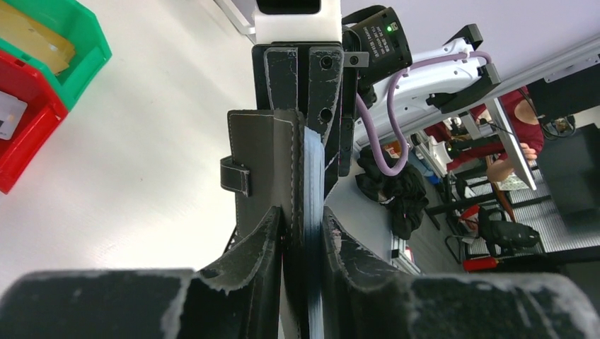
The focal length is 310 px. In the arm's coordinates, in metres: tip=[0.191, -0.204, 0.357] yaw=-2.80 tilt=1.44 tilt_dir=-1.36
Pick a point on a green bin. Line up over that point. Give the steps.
Green bin: at (86, 31)
Going straight down, the gripper lands at: (97, 286)
Error right in the picture ≈ -0.115 m
Error up in the picture ≈ 0.309 m
Picture right, in the arm's axes = (cos(yaw), sin(yaw)) = (cos(-2.80), sin(-2.80)) = (-0.942, -0.335)
Picture up, in the arm's axes = (-sin(yaw), cos(yaw)) = (0.335, -0.942)
Move = error right * picture right + error up * picture up = -0.115 * (-0.942, -0.335) + 0.309 * (0.335, -0.942) = (0.212, -0.253) m
New position = tip + move = (0.191, -0.204) + (0.212, -0.253) = (0.403, -0.457) m
Distance to move = sqrt(0.212^2 + (-0.253)^2) = 0.330 m
Lined up already (within 0.02 m)? 0.330 >= 0.02, so no
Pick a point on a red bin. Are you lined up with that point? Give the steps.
Red bin: at (23, 84)
Going straight down, the gripper lands at: (97, 286)
Error right in the picture ≈ -0.141 m
Error up in the picture ≈ 0.191 m
Picture right, in the arm's axes = (cos(yaw), sin(yaw)) = (cos(-2.80), sin(-2.80)) = (-0.942, -0.335)
Picture up, in the arm's axes = (-sin(yaw), cos(yaw)) = (0.335, -0.942)
Move = error right * picture right + error up * picture up = -0.141 * (-0.942, -0.335) + 0.191 * (0.335, -0.942) = (0.197, -0.133) m
New position = tip + move = (0.191, -0.204) + (0.197, -0.133) = (0.388, -0.337) m
Distance to move = sqrt(0.197^2 + (-0.133)^2) = 0.238 m
Lined up (within 0.02 m)? 0.238 >= 0.02, so no
